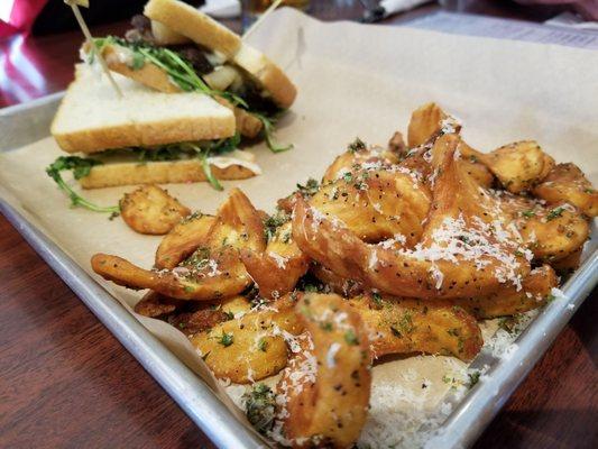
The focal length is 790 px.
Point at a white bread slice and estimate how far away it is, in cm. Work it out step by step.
Location: (134, 116)
Edge pixels: (57, 111), (235, 120)
Size in the image = √((235 - 57)² + (120 - 111)²) = 178 px
True size ≈ 10.8 cm
Depth = focal length · true size / size in the image = 790 · 10.8 / 178 = 47.9 cm
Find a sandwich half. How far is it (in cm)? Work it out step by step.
Location: (145, 134)
Edge pixels: (55, 118), (253, 156)
Size in the image = √((253 - 55)² + (156 - 118)²) = 202 px
True size ≈ 12.2 cm
Depth = focal length · true size / size in the image = 790 · 12.2 / 202 = 47.7 cm
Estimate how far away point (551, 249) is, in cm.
34.3
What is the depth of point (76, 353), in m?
0.349
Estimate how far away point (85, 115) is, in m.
0.482
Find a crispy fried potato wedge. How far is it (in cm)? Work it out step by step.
Location: (439, 252)
Edge pixels: (300, 247), (515, 238)
Size in the image = √((515 - 300)² + (247 - 238)²) = 215 px
True size ≈ 8.7 cm
Depth = focal length · true size / size in the image = 790 · 8.7 / 215 = 32.0 cm
